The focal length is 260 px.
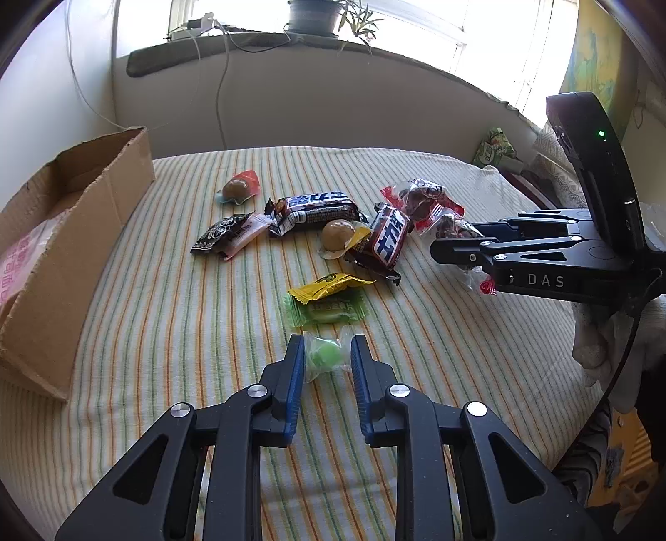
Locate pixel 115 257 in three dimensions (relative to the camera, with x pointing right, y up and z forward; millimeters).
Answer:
(-166, 15, 150)

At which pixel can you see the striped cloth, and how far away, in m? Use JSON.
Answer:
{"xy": [416, 353], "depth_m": 0.141}

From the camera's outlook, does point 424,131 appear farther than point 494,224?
Yes

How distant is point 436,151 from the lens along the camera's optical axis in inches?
29.39

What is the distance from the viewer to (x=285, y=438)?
0.06 meters

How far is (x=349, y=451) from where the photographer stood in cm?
10.0

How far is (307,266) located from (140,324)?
11.8 cm

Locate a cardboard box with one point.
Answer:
[75, 233]

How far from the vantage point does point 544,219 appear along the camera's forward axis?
142 millimetres

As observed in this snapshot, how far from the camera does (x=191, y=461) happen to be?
0.05 meters

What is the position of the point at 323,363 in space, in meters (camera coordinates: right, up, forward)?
(-0.002, -0.042, 0.120)

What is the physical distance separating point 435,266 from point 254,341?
150mm

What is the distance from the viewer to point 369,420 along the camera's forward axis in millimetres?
70

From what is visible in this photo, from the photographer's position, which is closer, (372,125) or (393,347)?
(393,347)

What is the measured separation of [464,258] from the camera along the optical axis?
15.5 centimetres

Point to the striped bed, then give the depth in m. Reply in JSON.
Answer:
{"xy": [416, 333], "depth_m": 0.151}

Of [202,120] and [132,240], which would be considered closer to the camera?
[132,240]

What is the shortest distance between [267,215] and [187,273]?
7.6cm

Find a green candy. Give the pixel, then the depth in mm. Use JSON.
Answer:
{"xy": [322, 356], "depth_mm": 121}

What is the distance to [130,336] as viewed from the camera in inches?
4.50

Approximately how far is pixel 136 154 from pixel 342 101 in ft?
1.83
